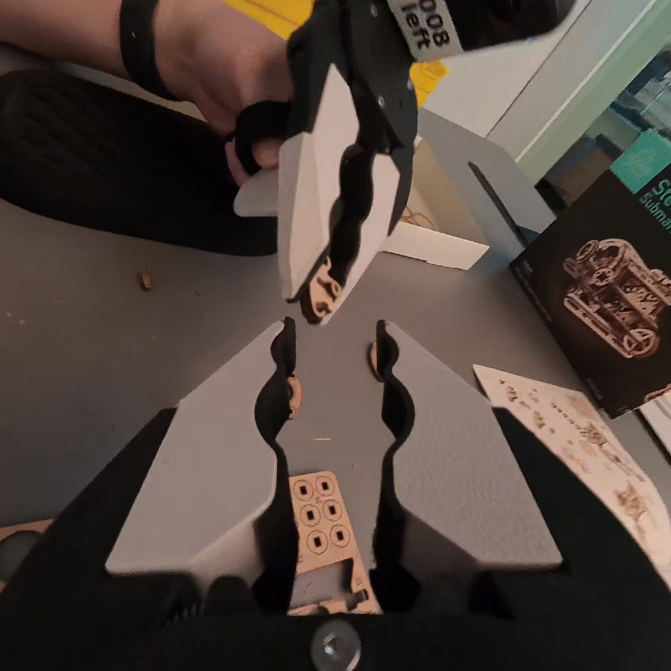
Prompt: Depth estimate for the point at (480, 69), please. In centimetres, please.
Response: 299.9 cm

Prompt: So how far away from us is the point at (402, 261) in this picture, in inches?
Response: 15.0 in

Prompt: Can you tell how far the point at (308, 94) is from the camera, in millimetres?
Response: 167 mm

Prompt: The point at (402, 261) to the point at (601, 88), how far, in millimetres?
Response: 3582 mm

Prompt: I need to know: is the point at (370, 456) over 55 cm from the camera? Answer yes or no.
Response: no

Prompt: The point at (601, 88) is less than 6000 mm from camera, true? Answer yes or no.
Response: yes

